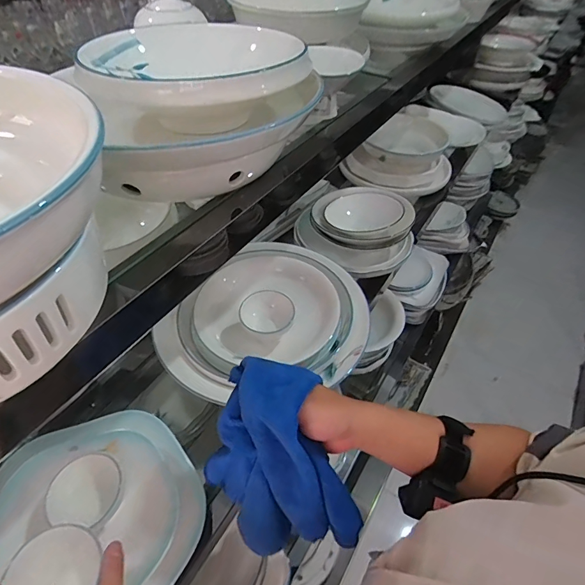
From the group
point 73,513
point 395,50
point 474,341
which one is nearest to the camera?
point 73,513

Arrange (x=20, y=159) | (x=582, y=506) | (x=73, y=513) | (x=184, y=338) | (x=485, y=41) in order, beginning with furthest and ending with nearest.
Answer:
(x=485, y=41)
(x=184, y=338)
(x=73, y=513)
(x=20, y=159)
(x=582, y=506)

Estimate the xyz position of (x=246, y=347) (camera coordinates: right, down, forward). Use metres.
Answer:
(-0.078, 0.093, 0.678)

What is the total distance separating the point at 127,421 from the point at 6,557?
19.0 centimetres

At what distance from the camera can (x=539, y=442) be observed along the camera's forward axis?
0.40 meters

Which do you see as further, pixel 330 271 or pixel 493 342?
pixel 493 342

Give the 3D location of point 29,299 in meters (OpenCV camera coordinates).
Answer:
(-0.164, 0.004, 0.248)

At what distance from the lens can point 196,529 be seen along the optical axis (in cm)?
51.1

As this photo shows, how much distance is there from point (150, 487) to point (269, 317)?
0.30 metres

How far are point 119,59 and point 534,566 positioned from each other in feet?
2.01

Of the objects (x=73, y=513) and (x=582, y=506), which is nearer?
(x=582, y=506)

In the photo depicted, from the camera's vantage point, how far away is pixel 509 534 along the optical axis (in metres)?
0.26

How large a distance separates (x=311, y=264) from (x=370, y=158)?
506mm

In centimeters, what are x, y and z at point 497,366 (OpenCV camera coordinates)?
(98.0, 35.2, 189.8)

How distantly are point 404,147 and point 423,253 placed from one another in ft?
1.14

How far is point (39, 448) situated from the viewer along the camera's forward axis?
1.803 ft

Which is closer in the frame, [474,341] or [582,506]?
[582,506]

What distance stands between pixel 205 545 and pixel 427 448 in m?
0.38

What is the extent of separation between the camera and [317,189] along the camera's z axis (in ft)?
3.48

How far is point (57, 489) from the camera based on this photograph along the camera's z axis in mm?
460

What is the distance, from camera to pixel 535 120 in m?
2.23

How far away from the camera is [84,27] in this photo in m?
1.76

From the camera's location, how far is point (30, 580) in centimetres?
38.4
